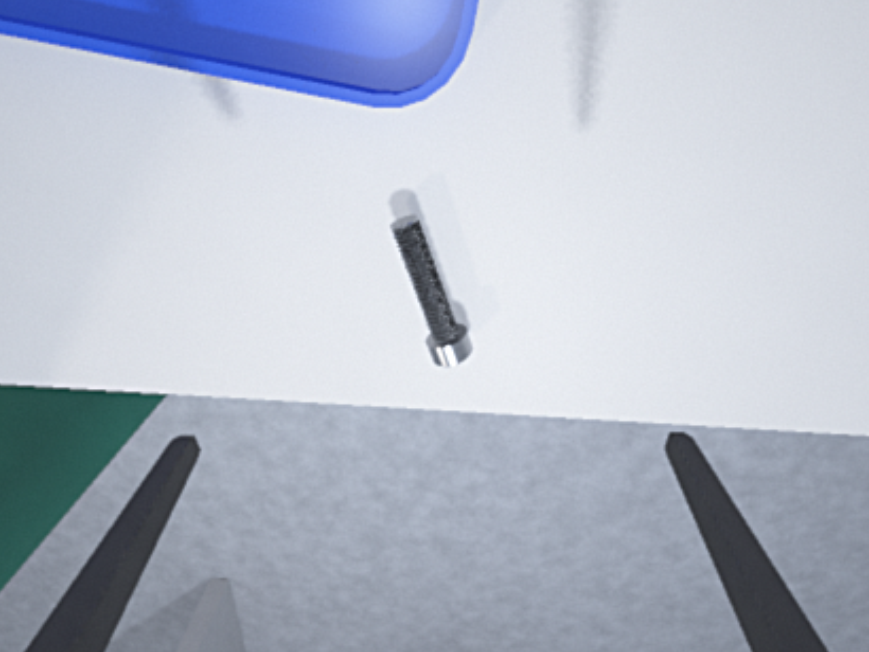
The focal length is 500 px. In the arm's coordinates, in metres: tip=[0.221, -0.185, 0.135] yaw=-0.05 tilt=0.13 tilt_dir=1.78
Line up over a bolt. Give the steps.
Bolt: pixel (431, 295)
Spot straight below the gripper: (446, 275)
Offset right in the picture ≈ -0.005 m
Offset up in the picture ≈ -0.001 m
Picture right, in the arm's axes = (cos(yaw), sin(yaw)) = (cos(-0.05), sin(-0.05)) = (0.999, -0.050)
Picture up, in the arm's axes = (-sin(yaw), cos(yaw)) = (0.050, 0.999)
Move = offset right × picture right + offset up × picture up = -0.005 × (0.999, -0.050) + (-0.001) × (0.050, 0.999) = (-0.005, -0.001) m
Goal = tip + move = (0.221, -0.185) + (-0.005, -0.001) = (0.216, -0.186) m
Distance to move = √((-0.005)² + (-0.001)²) = 0.005 m
Lined up before moving (within 0.02 m)? 0.005 < 0.02, so yes
